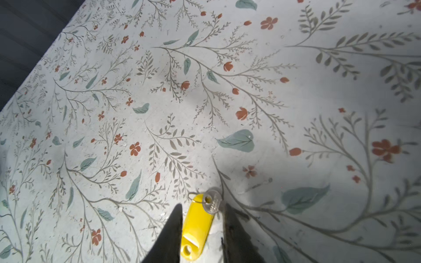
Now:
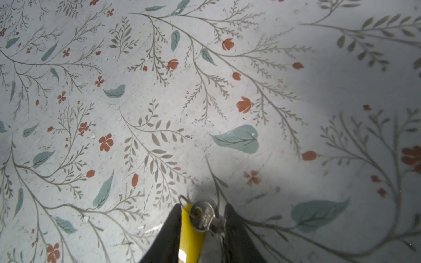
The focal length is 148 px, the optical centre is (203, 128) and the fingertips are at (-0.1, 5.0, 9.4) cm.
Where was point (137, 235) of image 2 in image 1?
[160, 220]
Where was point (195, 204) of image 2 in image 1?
[205, 193]
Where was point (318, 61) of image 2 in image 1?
[301, 75]
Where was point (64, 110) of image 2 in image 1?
[103, 125]
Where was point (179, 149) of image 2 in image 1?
[191, 151]
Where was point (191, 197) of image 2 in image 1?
[201, 189]
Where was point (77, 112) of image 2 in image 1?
[113, 126]
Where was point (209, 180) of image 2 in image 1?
[215, 174]
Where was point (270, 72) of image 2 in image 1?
[262, 86]
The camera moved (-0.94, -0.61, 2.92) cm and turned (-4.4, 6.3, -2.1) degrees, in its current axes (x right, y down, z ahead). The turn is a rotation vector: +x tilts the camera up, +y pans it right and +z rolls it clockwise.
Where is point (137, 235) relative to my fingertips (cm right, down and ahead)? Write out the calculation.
Match in image 1: (160, 220)
Lens distortion: small
Without the rotation = (160, 220) rotated by (4.4, -6.3, 2.1) degrees = (141, 206)
Disparity in y = 206 - 235 = -29 px
Pixels from centre = 206 - 128 = 78 px
Depth = (focal length × move down - pixels from centre × move ahead) / disparity = (148 × (-0.61) - 78 × 2.92) / (-29) = (-90.28 - 227.76) / (-29) = -318.04 / (-29) = 11.0 cm
Right of the camera ≈ -4.9 cm
Down from the camera ≈ 7.5 cm
Offset = (right, down, depth) - fingertips = (-4.9, 7.5, 11.0) - (-0.1, 5.0, 9.4) = (-4.8, 2.5, 1.6) cm
Between the fingers? no
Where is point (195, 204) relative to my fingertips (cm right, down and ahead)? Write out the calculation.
Match in image 1: (205, 193)
Lens distortion: small
Without the rotation = (205, 193) rotated by (4.4, -6.3, 2.1) degrees = (187, 180)
Disparity in y = 180 - 204 = -24 px
Pixels from centre = 180 - 128 = 52 px
Depth = (focal length × move down - pixels from centre × move ahead) / disparity = (148 × (-0.61) - 52 × 2.92) / (-24) = (-90.28 - 151.84) / (-24) = -242.12 / (-24) = 10.1 cm
Right of the camera ≈ -0.5 cm
Down from the camera ≈ 4.9 cm
Offset = (right, down, depth) - fingertips = (-0.5, 4.9, 10.1) - (-0.1, 5.0, 9.4) = (-0.4, -0.1, 0.7) cm
Between the fingers? maybe
